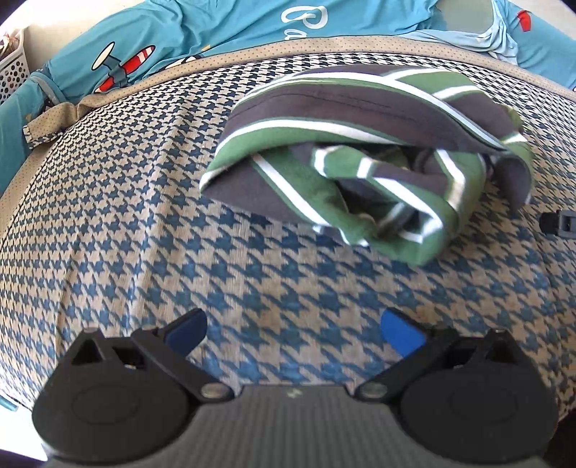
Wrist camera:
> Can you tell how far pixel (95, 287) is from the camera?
around 20.8 cm
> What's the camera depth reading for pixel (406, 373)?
around 6.5 cm
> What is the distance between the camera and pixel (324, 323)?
around 18.3 cm
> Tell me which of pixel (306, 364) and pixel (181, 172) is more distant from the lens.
pixel (181, 172)
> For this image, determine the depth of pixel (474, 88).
around 14.9 cm
